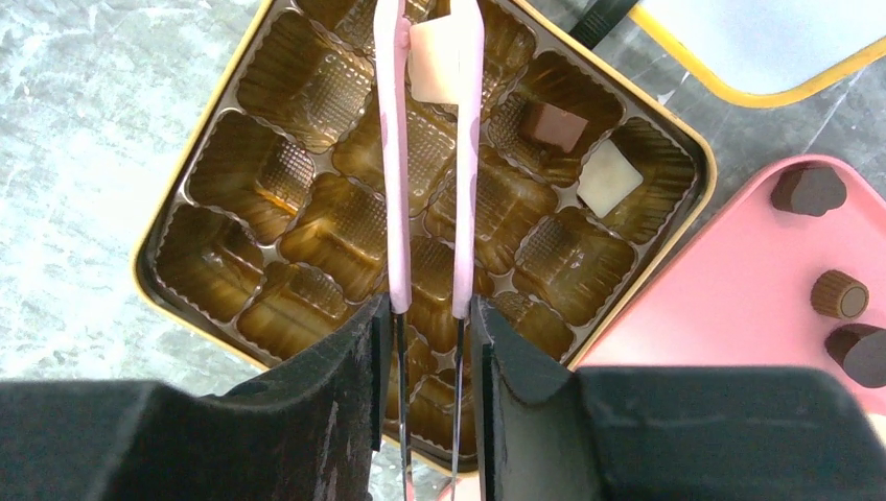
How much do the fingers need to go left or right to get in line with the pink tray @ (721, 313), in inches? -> right 6.1
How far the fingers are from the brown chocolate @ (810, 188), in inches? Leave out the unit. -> 7.7
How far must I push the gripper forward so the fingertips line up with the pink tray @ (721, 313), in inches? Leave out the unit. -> 2.0
